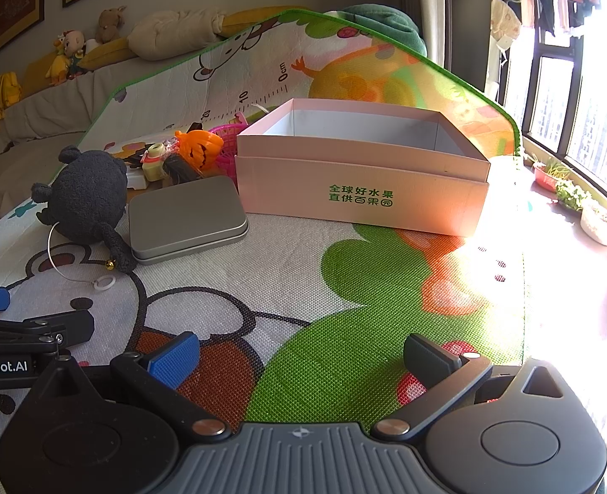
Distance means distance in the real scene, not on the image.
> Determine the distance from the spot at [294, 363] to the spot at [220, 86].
About 68.9 centimetres.
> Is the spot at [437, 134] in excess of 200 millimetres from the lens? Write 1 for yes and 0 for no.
1
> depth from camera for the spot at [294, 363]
About 14.6 centimetres.
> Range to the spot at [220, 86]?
About 64.6 centimetres.
